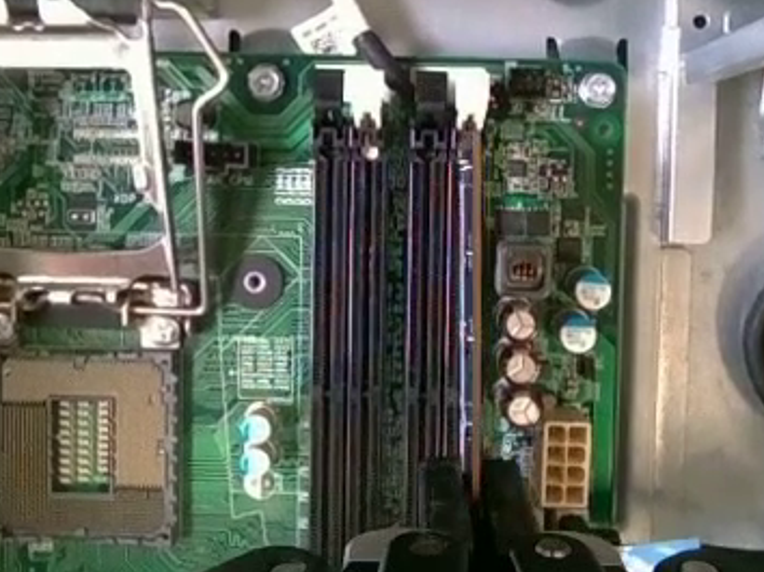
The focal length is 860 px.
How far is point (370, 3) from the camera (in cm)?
19.3
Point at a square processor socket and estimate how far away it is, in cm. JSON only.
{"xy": [83, 421], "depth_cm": 18.6}
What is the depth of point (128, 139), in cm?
18.4
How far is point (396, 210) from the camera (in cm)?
18.1
